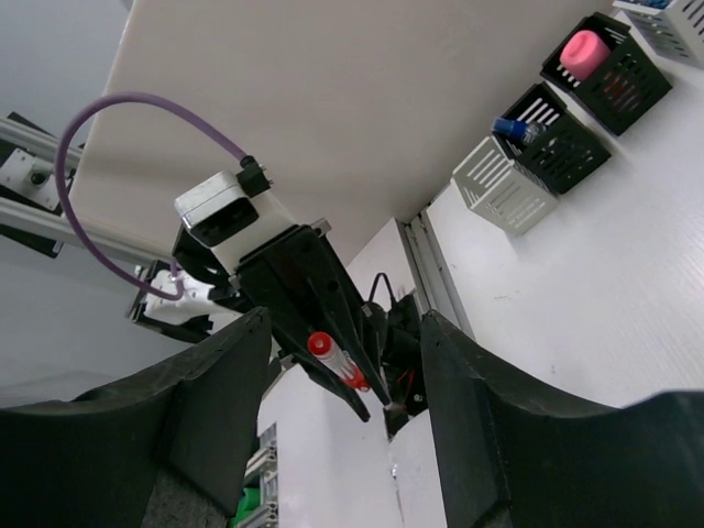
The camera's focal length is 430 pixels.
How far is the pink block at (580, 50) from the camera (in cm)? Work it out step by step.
Actual size ≈ 4.6 cm
Edge pixels: (569, 39), (598, 67)
Size in the image = √((598 − 569)² + (67 − 39)²) = 40 px
Distance from the camera = focal length × actual size / size in the image = 430 × 4.6 / 40 = 49.4 cm
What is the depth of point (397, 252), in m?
0.830
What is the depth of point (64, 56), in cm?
167.6
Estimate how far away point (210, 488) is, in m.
0.091
